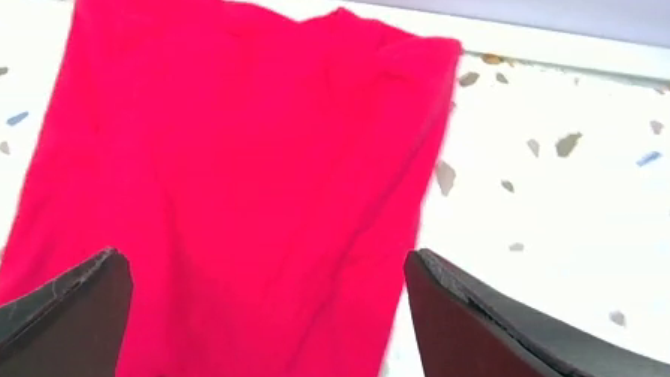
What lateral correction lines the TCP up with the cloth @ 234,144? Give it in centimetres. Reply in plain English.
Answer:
Measured sideways from the fingers, the position of the cloth @ 234,144 is 2.0 cm to the left.
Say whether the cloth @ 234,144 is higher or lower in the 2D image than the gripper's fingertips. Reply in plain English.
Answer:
The cloth @ 234,144 is higher in the 2D image.
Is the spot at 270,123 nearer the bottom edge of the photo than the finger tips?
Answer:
No.
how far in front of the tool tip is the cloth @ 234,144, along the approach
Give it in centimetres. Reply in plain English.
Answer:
Measured along the approach axis, the fingertips are short of the cloth @ 234,144 by 16.1 cm.
